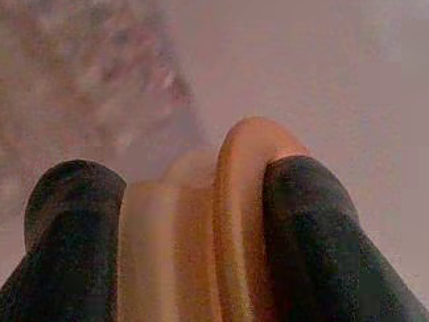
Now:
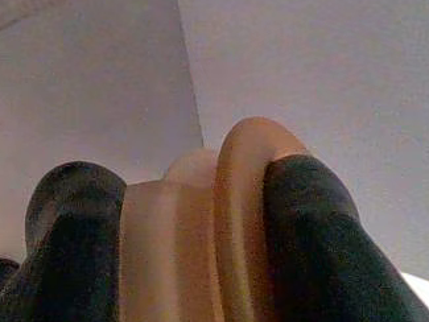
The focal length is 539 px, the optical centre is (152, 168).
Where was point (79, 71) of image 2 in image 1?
hidden
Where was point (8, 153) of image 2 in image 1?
hidden
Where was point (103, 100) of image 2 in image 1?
hidden
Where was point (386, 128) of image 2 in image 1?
[405, 233]
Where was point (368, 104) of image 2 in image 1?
[386, 215]
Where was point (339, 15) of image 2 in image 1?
[346, 145]
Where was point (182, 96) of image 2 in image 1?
hidden
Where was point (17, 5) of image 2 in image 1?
hidden
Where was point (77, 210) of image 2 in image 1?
on the gripper
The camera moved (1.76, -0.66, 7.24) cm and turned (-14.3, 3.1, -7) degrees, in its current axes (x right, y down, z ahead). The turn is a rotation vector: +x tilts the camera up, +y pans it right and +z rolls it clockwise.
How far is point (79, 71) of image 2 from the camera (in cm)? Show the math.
Match in image 1: hidden, so can't triangulate
Estimated depth ≈ 61.5 cm
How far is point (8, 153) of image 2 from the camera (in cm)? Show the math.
Match in image 1: hidden, so can't triangulate
Estimated depth ≈ 60.6 cm
